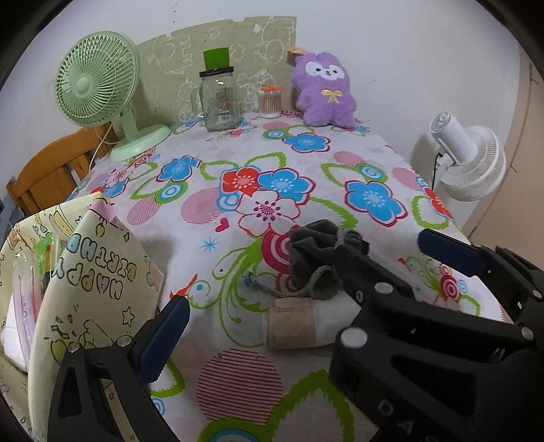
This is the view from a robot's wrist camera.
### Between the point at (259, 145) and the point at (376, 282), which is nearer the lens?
the point at (376, 282)

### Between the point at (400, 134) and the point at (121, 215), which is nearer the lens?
the point at (121, 215)

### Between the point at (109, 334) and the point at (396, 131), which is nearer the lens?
the point at (109, 334)

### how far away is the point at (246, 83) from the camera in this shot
43.2 centimetres

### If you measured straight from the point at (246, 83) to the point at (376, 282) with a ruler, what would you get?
56.1 centimetres

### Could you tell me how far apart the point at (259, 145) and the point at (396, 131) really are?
51.4 centimetres

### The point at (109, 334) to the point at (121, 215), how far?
20.9 centimetres

